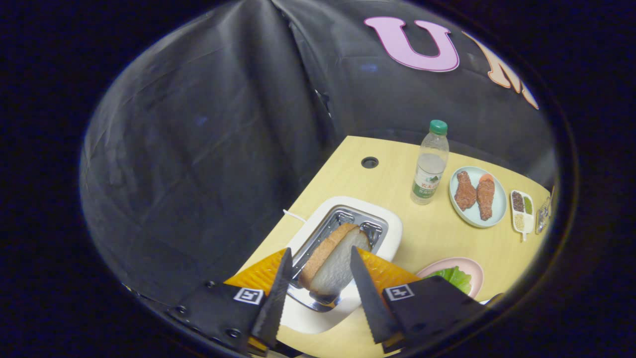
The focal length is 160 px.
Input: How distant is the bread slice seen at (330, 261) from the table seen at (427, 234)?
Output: 0.280 m.
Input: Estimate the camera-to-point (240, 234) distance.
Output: 0.602 m.
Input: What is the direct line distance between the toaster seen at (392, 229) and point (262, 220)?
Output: 0.603 m.
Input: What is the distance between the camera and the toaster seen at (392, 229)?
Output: 0.171 m.
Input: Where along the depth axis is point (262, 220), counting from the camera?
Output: 0.658 m.
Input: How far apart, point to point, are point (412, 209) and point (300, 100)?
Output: 0.536 m.
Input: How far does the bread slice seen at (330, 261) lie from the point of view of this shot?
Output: 0.131 m.
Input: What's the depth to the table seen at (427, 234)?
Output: 0.281 m.
